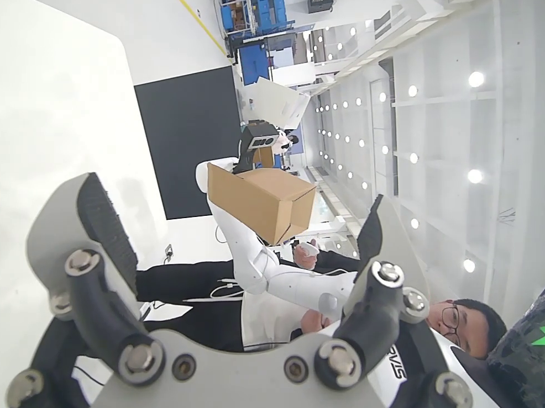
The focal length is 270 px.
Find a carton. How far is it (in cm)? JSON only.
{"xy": [254, 201], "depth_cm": 40.0}
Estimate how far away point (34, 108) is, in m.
0.439
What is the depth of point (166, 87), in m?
1.302
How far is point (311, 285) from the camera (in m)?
0.631
